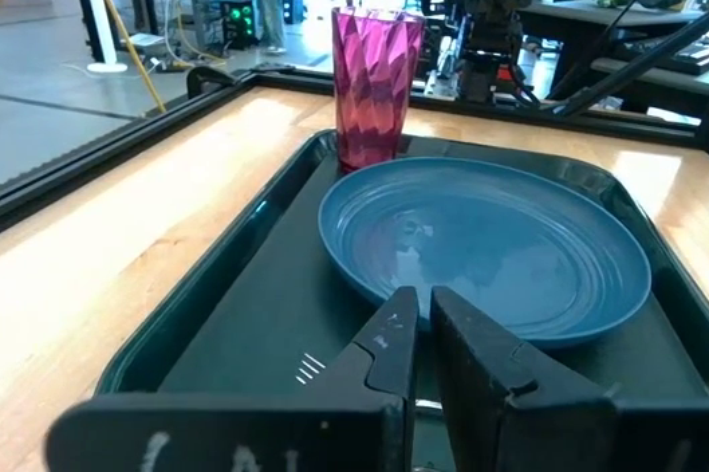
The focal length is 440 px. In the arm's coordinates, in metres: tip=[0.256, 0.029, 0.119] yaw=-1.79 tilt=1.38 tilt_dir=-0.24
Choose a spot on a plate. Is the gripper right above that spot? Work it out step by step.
Plate: pixel (468, 225)
Spot straight below the gripper: below the image
Error right in the image ~ 0.080 m
Error up in the image ~ 0.272 m
Image right, in the arm's axes = (cos(yaw), sin(yaw)) = (cos(-1.79), sin(-1.79)) = (-0.217, -0.976)
Image up, in the arm's axes = (-sin(yaw), cos(yaw)) = (0.976, -0.217)
Move = error right * image right + error up * image up = 0.080 * (-0.217, -0.976) + 0.272 * (0.976, -0.217) = (0.248, -0.137) m
Goal = tip + move = (0.256, 0.029) + (0.248, -0.137) = (0.504, -0.108) m
Distance to move = sqrt(0.248**2 + (-0.137)**2) = 0.283 m
Lined up (within 0.02 m)? 0.283 >= 0.02, so no
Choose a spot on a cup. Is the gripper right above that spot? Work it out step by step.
Cup: pixel (375, 34)
Spot straight below the gripper: below the image
Error right in the image ~ -0.019 m
Error up in the image ~ 0.354 m
Image right, in the arm's axes = (cos(yaw), sin(yaw)) = (cos(-1.79), sin(-1.79)) = (-0.217, -0.976)
Image up, in the arm's axes = (-sin(yaw), cos(yaw)) = (0.976, -0.217)
Move = error right * image right + error up * image up = -0.019 * (-0.217, -0.976) + 0.354 * (0.976, -0.217) = (0.350, -0.058) m
Goal = tip + move = (0.256, 0.029) + (0.350, -0.058) = (0.606, -0.029) m
Distance to move = sqrt(0.350**2 + (-0.058)**2) = 0.355 m
Lined up (within 0.02 m)? 0.355 >= 0.02, so no
